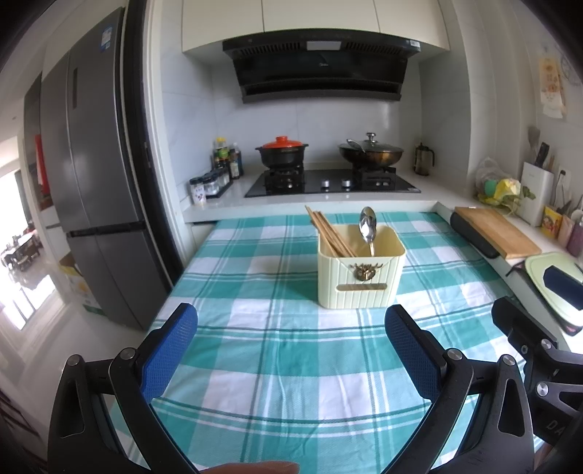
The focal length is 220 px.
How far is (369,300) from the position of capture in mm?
413

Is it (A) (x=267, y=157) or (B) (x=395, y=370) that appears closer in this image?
(B) (x=395, y=370)

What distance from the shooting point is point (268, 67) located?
0.873 meters

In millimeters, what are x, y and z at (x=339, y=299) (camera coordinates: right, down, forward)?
(97, 113, 420)

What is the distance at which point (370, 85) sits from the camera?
3.113 feet

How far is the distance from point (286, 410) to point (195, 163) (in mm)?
1025

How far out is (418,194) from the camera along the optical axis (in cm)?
83.0

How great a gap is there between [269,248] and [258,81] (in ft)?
2.946

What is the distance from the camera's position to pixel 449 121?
81.2cm

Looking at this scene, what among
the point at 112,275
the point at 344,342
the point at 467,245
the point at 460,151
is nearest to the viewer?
the point at 344,342

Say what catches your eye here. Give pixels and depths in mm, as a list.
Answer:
- spoon (367, 228): 450 mm
- chopsticks (330, 233): 467 mm
- table (277, 368): 328 mm
- cream holder (361, 272): 379 mm

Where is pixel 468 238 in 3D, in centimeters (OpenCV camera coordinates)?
(57.4, -0.9, 55.7)

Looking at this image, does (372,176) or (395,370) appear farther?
(372,176)

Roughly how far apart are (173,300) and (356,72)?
125.8 centimetres

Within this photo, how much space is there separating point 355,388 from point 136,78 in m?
1.067

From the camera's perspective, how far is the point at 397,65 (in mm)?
800

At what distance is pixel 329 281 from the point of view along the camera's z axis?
40.1 cm

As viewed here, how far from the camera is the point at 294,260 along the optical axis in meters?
0.598
